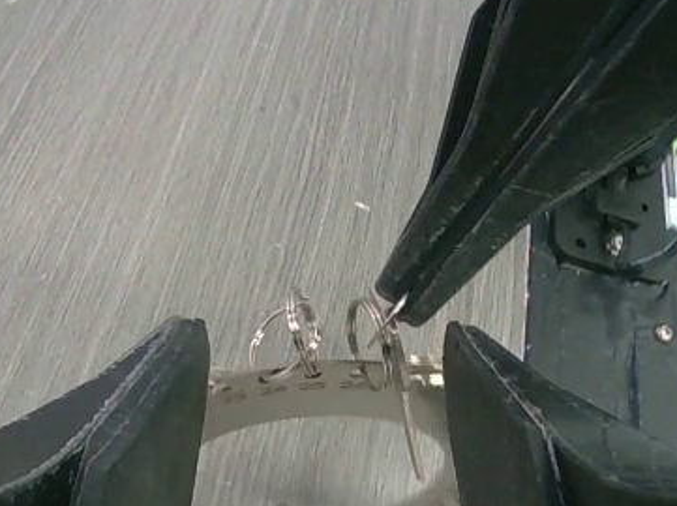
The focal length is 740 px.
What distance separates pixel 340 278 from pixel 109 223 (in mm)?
115

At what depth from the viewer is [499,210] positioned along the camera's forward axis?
0.136 metres

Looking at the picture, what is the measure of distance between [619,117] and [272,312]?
246 mm

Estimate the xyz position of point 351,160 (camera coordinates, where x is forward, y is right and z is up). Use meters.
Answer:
(0.410, 0.007, 0.052)

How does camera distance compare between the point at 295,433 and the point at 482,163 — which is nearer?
the point at 482,163

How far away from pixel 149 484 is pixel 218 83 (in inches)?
13.41

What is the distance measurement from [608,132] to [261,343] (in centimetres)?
24.0

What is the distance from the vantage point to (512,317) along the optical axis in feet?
1.244

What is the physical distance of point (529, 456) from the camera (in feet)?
0.284

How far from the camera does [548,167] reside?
13.0cm

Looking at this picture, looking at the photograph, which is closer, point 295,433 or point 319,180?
point 295,433

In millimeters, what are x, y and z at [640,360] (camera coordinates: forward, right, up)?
(380, 156, -56)

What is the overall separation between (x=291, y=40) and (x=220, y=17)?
45mm

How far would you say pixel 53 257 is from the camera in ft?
1.115

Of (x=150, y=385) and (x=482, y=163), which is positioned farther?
(x=482, y=163)

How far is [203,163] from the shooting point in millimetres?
386

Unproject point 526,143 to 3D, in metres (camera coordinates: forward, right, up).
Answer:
(0.131, 0.033, 0.020)

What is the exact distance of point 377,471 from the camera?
32.1 cm

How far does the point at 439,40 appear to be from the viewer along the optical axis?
0.481m

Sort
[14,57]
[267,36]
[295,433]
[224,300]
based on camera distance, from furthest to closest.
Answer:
[267,36], [14,57], [224,300], [295,433]

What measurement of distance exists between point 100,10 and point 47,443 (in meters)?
0.393

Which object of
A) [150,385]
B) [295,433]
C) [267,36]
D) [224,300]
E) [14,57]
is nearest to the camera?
[150,385]

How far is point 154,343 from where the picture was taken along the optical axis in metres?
0.129
